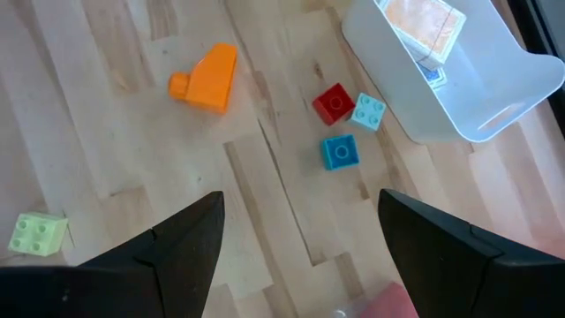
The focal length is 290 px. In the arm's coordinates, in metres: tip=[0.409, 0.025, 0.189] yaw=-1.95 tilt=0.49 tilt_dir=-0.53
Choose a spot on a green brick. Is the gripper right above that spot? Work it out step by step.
Green brick: at (40, 229)
Spot straight below the gripper: (276, 198)
Error right in the image ≈ -0.211 m
Error up in the image ≈ -0.028 m
Image right, in the arm's axes = (cos(yaw), sin(yaw)) = (cos(-1.95), sin(-1.95)) = (-0.370, -0.929)
Image up, in the arm's axes = (-sin(yaw), cos(yaw)) = (0.929, -0.370)
Move = error right × image right + error up × image up = -0.211 × (-0.370, -0.929) + (-0.028) × (0.929, -0.370) = (0.052, 0.206) m
New position = tip + move = (0.409, 0.025) + (0.052, 0.206) = (0.461, 0.231) m
Distance to move = √(0.052² + 0.206²) = 0.212 m
Lined up (within 0.02 m)? 0.212 ≥ 0.02, so no
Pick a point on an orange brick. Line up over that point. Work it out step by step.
Orange brick: at (203, 87)
Spot straight below the gripper: (276, 198)
Error right in the image ≈ -0.073 m
Error up in the image ≈ 0.104 m
Image right, in the arm's axes = (cos(yaw), sin(yaw)) = (cos(-1.95), sin(-1.95)) = (-0.370, -0.929)
Image up, in the arm's axes = (-sin(yaw), cos(yaw)) = (0.929, -0.370)
Move = error right × image right + error up × image up = -0.073 × (-0.370, -0.929) + 0.104 × (0.929, -0.370) = (0.124, 0.029) m
New position = tip + move = (0.409, 0.025) + (0.124, 0.029) = (0.533, 0.054) m
Distance to move = √(0.124² + 0.029²) = 0.127 m
Lined up before moving (within 0.02 m)? 0.127 ≥ 0.02, so no
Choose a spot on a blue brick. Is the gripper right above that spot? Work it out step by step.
Blue brick: at (340, 154)
Spot straight below the gripper: (276, 198)
Error right in the image ≈ 0.066 m
Error up in the image ≈ 0.046 m
Image right, in the arm's axes = (cos(yaw), sin(yaw)) = (cos(-1.95), sin(-1.95)) = (-0.370, -0.929)
Image up, in the arm's axes = (-sin(yaw), cos(yaw)) = (0.929, -0.370)
Move = error right × image right + error up × image up = 0.066 × (-0.370, -0.929) + 0.046 × (0.929, -0.370) = (0.018, -0.078) m
New position = tip + move = (0.409, 0.025) + (0.018, -0.078) = (0.427, -0.053) m
Distance to move = √(0.018² + (-0.078)²) = 0.080 m
Lined up (within 0.02 m)? 0.080 ≥ 0.02, so no
